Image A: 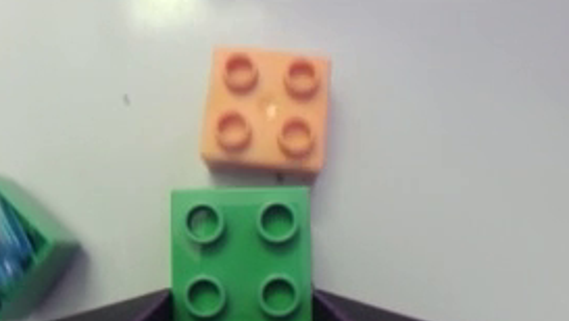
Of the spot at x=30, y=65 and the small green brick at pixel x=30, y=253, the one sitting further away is the spot at x=30, y=65.
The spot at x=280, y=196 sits 4.4 inches from the camera.
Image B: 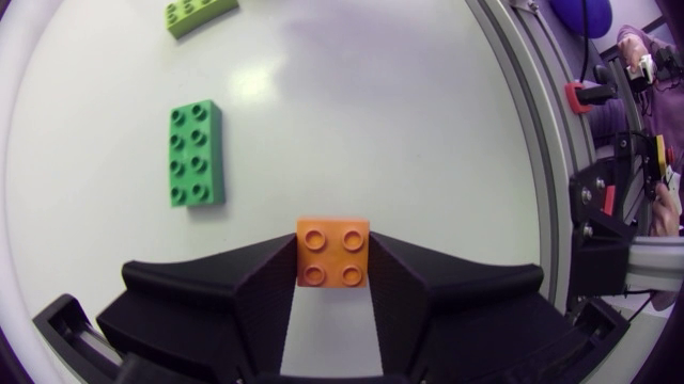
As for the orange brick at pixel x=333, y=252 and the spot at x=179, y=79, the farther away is the spot at x=179, y=79.
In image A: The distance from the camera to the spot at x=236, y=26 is 5.7 inches.
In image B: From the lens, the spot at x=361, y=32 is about 6.3 inches away.
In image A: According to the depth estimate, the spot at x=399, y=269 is 5.2 inches from the camera.
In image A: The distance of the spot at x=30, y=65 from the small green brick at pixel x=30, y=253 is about 2.7 inches.
